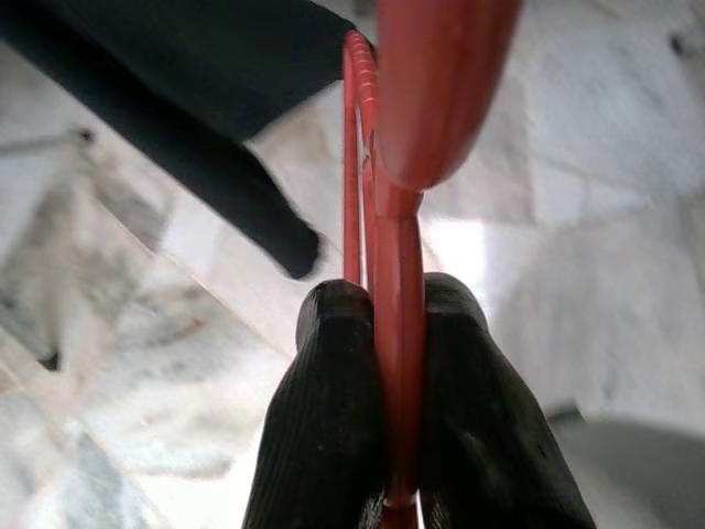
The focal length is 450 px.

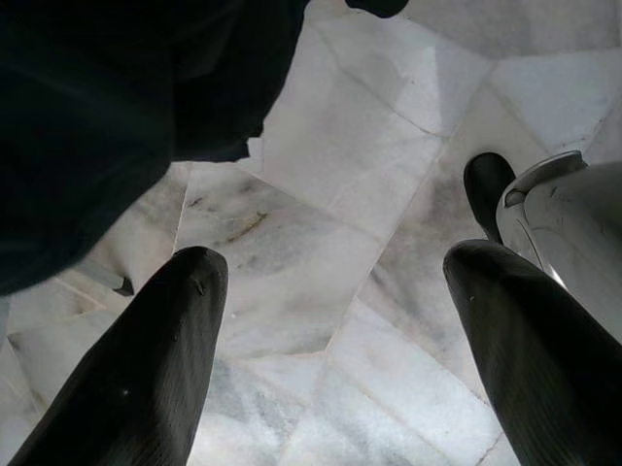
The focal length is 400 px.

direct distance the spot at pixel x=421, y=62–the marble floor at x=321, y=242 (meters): 0.309
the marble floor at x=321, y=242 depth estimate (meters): 0.648
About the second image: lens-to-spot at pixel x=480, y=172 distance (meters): 0.572
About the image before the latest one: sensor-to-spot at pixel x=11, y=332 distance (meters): 0.851
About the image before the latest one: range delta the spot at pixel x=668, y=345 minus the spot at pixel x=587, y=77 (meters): -0.170
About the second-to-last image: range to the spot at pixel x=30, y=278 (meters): 0.868
